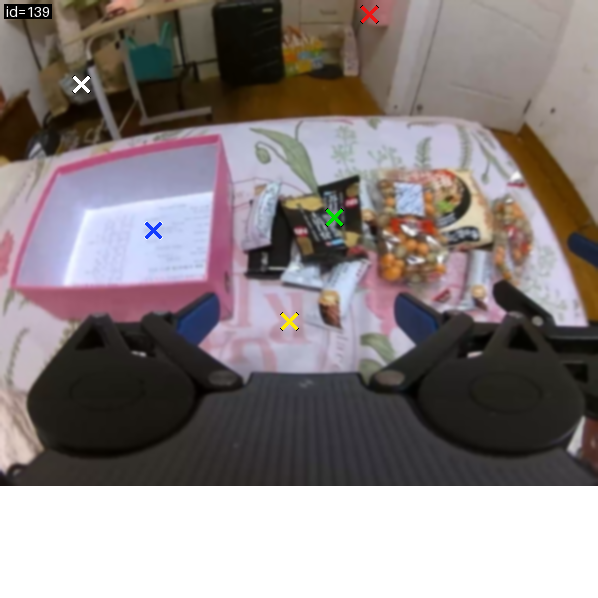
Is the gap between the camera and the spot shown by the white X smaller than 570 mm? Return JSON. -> {"answer": false}
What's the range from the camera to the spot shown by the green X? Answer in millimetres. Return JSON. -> {"answer_mm": 363}
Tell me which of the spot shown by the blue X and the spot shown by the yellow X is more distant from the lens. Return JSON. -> {"answer": "spot shown by the blue X"}
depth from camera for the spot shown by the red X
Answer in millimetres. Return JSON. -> {"answer_mm": 1019}
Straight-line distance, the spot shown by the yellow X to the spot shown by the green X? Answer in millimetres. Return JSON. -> {"answer_mm": 142}
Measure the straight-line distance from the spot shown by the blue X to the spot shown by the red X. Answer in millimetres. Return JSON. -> {"answer_mm": 1372}
